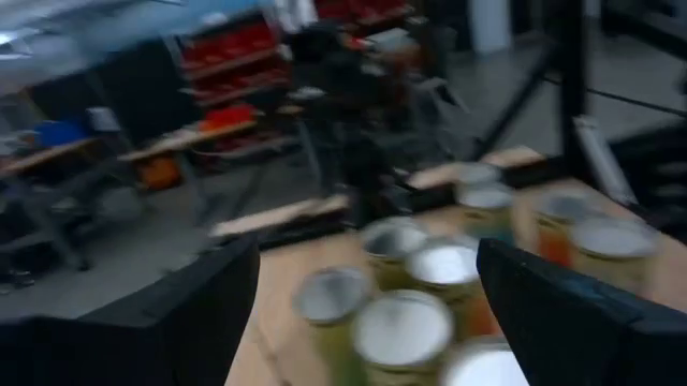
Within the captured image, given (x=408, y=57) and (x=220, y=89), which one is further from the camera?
(x=220, y=89)

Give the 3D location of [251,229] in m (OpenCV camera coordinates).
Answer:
(-0.207, 0.075, 0.764)

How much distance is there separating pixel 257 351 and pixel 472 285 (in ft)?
1.019

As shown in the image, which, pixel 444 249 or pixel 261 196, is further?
pixel 261 196

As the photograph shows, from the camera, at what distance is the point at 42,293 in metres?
2.948

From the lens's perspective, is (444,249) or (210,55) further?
(210,55)

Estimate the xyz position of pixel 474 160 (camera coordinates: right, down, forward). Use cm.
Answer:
(23.4, -6.5, 62.9)

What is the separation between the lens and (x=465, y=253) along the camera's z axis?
0.953ft

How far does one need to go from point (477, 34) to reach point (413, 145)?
2730 millimetres

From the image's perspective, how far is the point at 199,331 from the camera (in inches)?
2.72

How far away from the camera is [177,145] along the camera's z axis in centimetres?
319.2

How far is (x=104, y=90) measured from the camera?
12.824 feet

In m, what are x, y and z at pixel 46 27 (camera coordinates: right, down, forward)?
(-3.203, -1.805, 3.682)

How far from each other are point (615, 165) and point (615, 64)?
14.356 feet

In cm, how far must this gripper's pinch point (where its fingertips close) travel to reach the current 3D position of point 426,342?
14.8

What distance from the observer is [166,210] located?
13.224 feet

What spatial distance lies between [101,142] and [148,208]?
96.8cm

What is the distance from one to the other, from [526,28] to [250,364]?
5.681m

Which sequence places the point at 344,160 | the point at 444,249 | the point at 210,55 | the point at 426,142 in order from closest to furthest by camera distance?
the point at 444,249, the point at 344,160, the point at 426,142, the point at 210,55

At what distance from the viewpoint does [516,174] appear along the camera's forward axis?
0.657m

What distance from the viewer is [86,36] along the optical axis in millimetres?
3747

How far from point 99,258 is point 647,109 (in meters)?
4.893

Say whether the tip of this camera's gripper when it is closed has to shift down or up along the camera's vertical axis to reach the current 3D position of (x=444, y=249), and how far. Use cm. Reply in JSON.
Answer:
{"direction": "down", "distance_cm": 2.8}

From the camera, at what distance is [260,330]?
48.5 centimetres

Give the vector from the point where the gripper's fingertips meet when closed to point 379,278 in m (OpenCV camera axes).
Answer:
(0.022, 0.061, 0.228)

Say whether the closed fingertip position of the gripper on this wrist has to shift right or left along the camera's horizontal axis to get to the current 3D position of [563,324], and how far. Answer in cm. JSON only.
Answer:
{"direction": "right", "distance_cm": 3.6}

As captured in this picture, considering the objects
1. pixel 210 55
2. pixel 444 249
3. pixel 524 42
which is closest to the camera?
pixel 444 249
